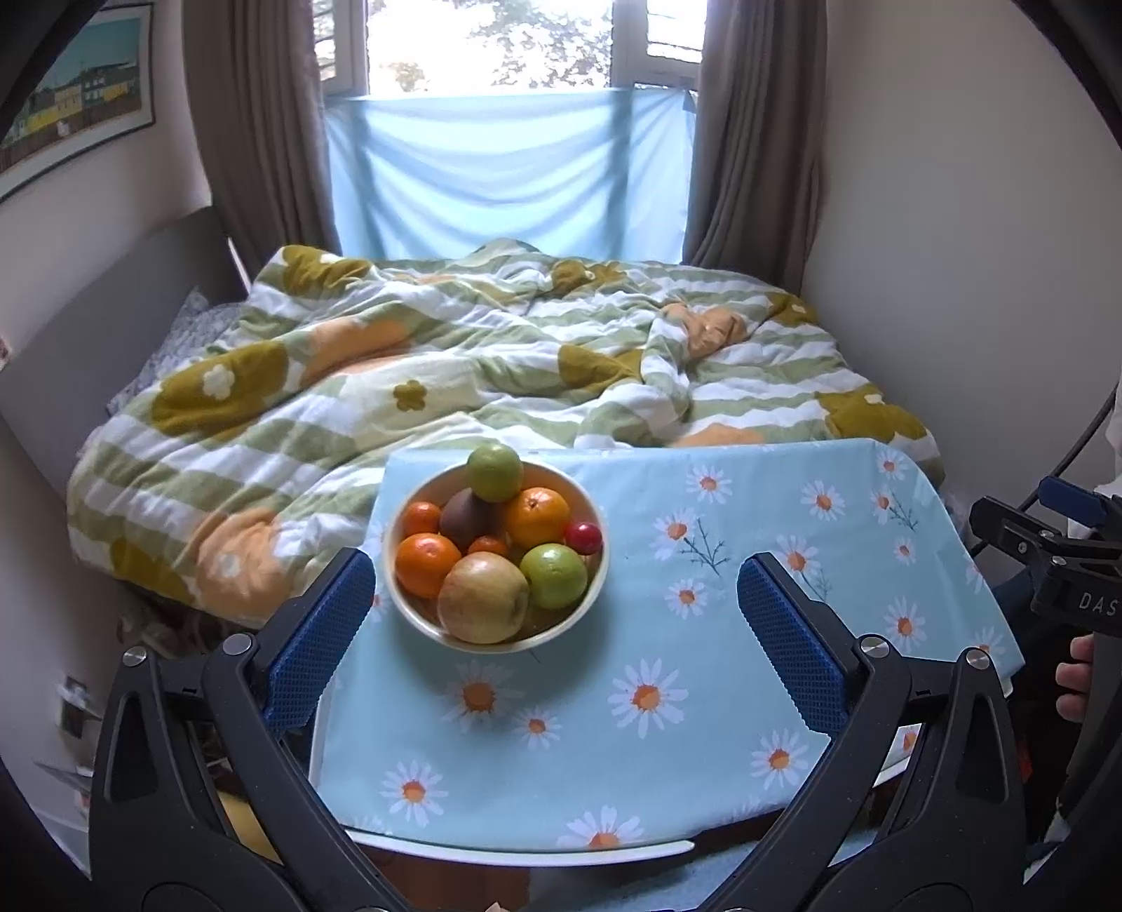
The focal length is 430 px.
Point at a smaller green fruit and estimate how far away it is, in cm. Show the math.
Position in the image: (492, 464)
Opposite edges: (494, 443), (494, 502)
Size in the image = 502 − 443 = 59 px
Real size ≈ 5.2 cm
Distance from the camera = focal length × real size ÷ size in the image = 430 × 5.2 ÷ 59 = 37.9 cm
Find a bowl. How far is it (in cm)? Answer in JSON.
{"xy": [543, 625], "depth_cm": 32.9}
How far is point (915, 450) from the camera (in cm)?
58.7
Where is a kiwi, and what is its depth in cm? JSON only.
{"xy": [469, 518], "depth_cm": 37.2}
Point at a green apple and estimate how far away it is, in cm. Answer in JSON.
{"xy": [555, 571], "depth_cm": 31.8}
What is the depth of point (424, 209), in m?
1.377
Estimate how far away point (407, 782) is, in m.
0.231
